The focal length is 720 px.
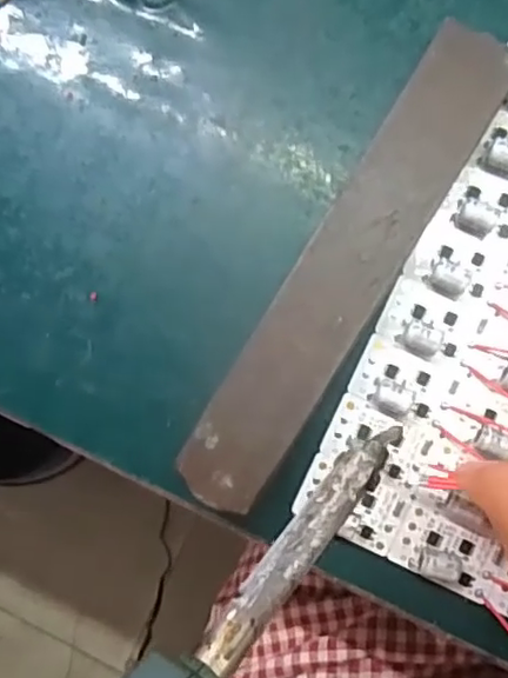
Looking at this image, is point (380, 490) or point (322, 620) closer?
point (380, 490)

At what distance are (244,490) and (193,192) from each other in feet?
0.396

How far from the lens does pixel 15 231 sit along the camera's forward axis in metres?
0.299

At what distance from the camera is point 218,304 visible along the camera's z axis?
0.948 ft

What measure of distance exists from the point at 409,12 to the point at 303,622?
29.8 centimetres

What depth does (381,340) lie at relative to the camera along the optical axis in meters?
0.279

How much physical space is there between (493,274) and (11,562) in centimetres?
91.2

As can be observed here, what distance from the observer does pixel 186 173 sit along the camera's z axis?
0.297 m

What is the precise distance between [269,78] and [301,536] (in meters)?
0.187

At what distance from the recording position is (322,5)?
299 mm

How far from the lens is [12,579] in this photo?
3.334ft

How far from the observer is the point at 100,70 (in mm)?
304

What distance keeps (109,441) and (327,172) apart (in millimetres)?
137

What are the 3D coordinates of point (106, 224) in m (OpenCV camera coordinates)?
(-0.060, -0.046, 0.296)

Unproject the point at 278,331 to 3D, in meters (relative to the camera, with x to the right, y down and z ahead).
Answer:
(0.009, -0.003, 0.268)

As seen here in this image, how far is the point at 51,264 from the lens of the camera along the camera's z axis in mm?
295

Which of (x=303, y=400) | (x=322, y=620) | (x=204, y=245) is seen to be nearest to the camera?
(x=303, y=400)

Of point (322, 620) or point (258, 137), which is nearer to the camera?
point (258, 137)

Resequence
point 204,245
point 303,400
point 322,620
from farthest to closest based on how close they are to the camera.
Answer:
point 322,620 → point 204,245 → point 303,400

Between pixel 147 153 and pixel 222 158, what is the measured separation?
0.102 feet

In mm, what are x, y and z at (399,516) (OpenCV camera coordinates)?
(55, 67, 270)

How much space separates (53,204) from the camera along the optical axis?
299 millimetres

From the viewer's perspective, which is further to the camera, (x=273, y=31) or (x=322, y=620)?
(x=322, y=620)
